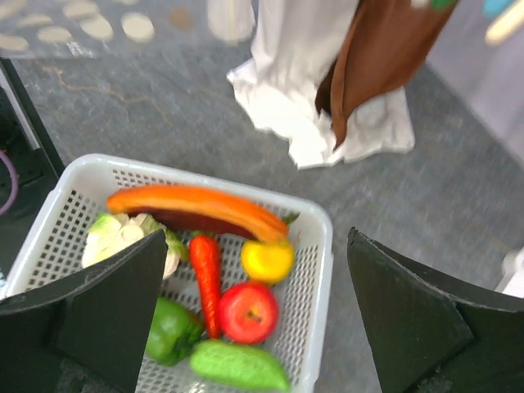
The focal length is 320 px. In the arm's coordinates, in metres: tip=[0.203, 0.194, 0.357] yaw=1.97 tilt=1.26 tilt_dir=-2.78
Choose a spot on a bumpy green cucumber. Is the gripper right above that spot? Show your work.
Bumpy green cucumber: pixel (246, 368)
Spot straight below the gripper: (236, 296)
Gap right in the image: about 0.013 m
Gap up in the image: about -0.080 m
Image right, in the arm's axes = (cos(yaw), sin(yaw)) = (cos(1.97), sin(1.97)) = (-0.389, 0.921)
Image up, in the arm's axes = (-sin(yaw), cos(yaw)) = (-0.921, -0.389)
Move = gap right * image right + gap up * image up = 0.013 * (-0.389, 0.921) + (-0.080) * (-0.921, -0.389) = (0.069, 0.043) m
Goal = tip + move = (0.203, 0.194) + (0.069, 0.043) = (0.272, 0.237) m
Distance to move = sqrt(0.069^2 + 0.043^2) = 0.081 m
Lined up (within 0.02 m)? 0.081 >= 0.02, so no
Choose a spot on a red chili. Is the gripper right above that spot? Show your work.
Red chili: pixel (205, 249)
Spot straight below the gripper: (236, 296)
Gap right in the image: about -0.044 m
Gap up in the image: about 0.065 m
Image right, in the arm's axes = (cos(yaw), sin(yaw)) = (cos(1.97), sin(1.97)) = (-0.389, 0.921)
Image up, in the arm's axes = (-sin(yaw), cos(yaw)) = (-0.921, -0.389)
Move = gap right * image right + gap up * image up = -0.044 * (-0.389, 0.921) + 0.065 * (-0.921, -0.389) = (-0.043, -0.066) m
Goal = tip + move = (0.203, 0.194) + (-0.043, -0.066) = (0.160, 0.128) m
Distance to move = sqrt((-0.043)^2 + (-0.066)^2) = 0.079 m
Lined up (within 0.02 m)? 0.079 >= 0.02, so no
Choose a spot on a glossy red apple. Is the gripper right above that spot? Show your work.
Glossy red apple: pixel (248, 304)
Spot straight below the gripper: (236, 296)
Gap right in the image: about 0.014 m
Gap up in the image: about -0.009 m
Image right, in the arm's axes = (cos(yaw), sin(yaw)) = (cos(1.97), sin(1.97)) = (-0.389, 0.921)
Image up, in the arm's axes = (-sin(yaw), cos(yaw)) = (-0.921, -0.389)
Move = gap right * image right + gap up * image up = 0.014 * (-0.389, 0.921) + (-0.009) * (-0.921, -0.389) = (0.003, 0.016) m
Goal = tip + move = (0.203, 0.194) + (0.003, 0.016) = (0.206, 0.210) m
Distance to move = sqrt(0.003^2 + 0.016^2) = 0.016 m
Lined up (within 0.02 m)? 0.016 < 0.02, so yes
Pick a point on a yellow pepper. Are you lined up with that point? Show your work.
Yellow pepper: pixel (266, 261)
Spot straight below the gripper: (236, 296)
Gap right in the image: about 0.039 m
Gap up in the image: about 0.046 m
Image right, in the arm's axes = (cos(yaw), sin(yaw)) = (cos(1.97), sin(1.97)) = (-0.389, 0.921)
Image up, in the arm's axes = (-sin(yaw), cos(yaw)) = (-0.921, -0.389)
Move = gap right * image right + gap up * image up = 0.039 * (-0.389, 0.921) + 0.046 * (-0.921, -0.389) = (-0.058, 0.018) m
Goal = tip + move = (0.203, 0.194) + (-0.058, 0.018) = (0.145, 0.212) m
Distance to move = sqrt((-0.058)^2 + 0.018^2) = 0.061 m
Lined up (within 0.02 m)? 0.061 >= 0.02, so no
